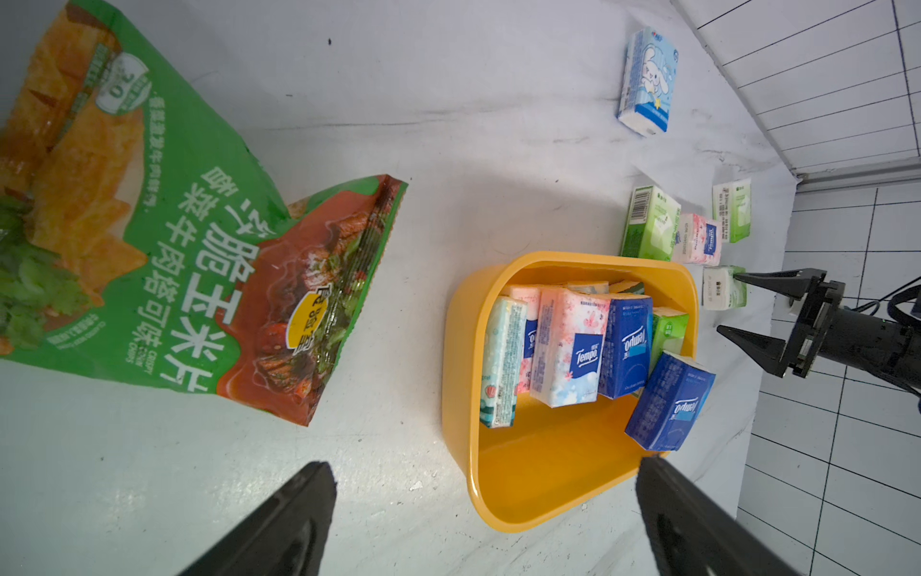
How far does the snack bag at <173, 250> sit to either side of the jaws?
Left by 0.10 m
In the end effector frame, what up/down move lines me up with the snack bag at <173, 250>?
Up by 0.05 m
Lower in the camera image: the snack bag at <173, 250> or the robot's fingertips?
The robot's fingertips
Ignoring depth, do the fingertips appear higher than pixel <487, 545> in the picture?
Yes
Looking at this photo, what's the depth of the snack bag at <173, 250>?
~0.11 m
